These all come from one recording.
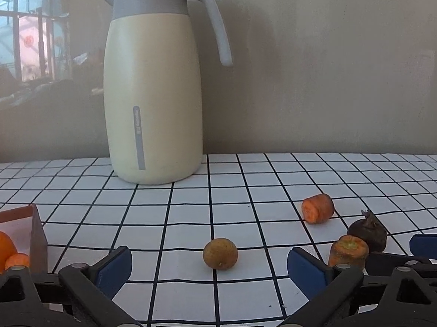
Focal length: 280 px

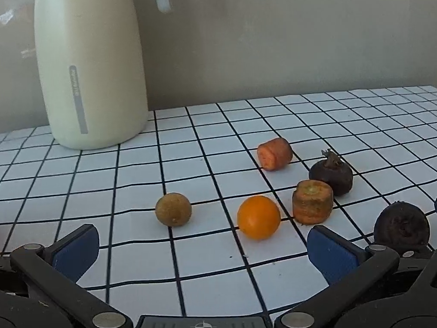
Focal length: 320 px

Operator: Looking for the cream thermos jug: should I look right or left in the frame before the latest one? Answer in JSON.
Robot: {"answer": "left"}
